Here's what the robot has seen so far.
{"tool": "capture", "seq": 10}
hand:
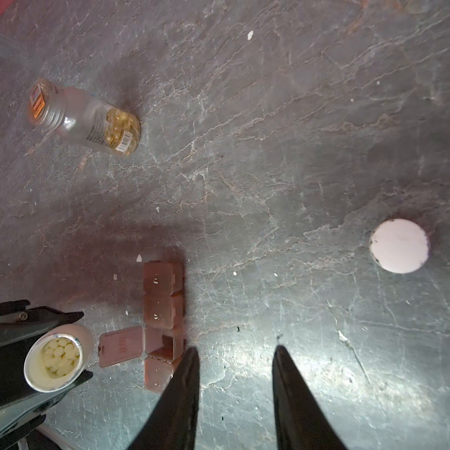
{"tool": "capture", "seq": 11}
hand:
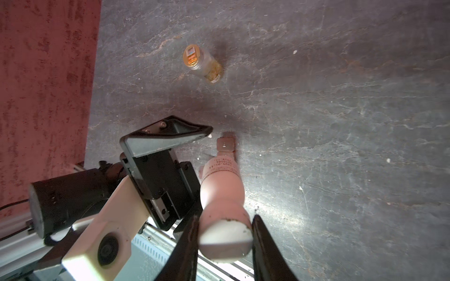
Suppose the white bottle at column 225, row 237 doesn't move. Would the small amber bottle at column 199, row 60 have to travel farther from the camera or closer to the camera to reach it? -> Closer.
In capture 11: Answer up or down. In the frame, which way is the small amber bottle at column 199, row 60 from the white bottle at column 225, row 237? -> Up.
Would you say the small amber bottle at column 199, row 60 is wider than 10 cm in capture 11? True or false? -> False.
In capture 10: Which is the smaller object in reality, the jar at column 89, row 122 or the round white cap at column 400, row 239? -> The round white cap.
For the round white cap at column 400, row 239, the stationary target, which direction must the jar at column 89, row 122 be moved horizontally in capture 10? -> Right.
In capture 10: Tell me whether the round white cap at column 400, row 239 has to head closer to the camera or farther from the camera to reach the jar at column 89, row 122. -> Farther.
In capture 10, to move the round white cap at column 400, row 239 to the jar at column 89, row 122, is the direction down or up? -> Up.
